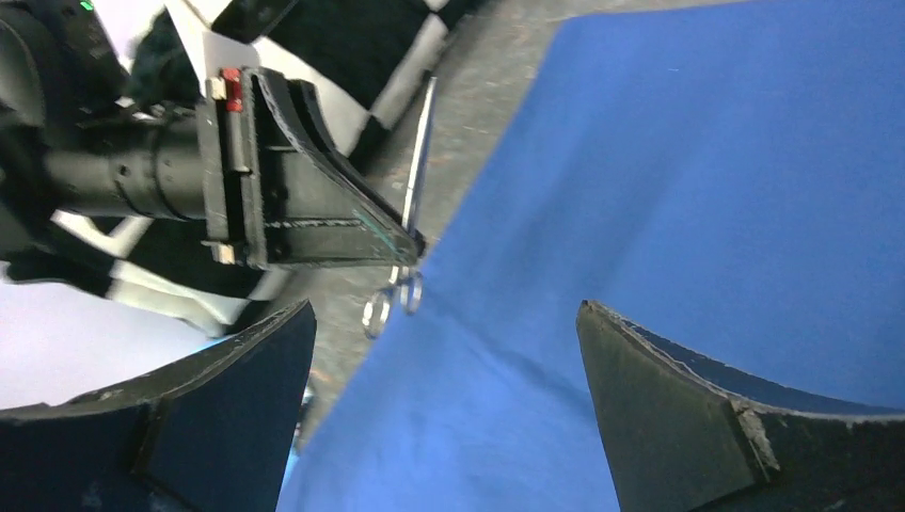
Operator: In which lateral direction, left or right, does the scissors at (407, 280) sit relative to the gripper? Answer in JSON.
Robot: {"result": "left"}
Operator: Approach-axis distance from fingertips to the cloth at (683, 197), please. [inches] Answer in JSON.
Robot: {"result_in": 5}
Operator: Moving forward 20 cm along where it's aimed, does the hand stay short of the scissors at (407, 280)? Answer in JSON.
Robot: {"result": false}
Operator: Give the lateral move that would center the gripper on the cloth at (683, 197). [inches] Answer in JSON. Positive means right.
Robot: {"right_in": 6}
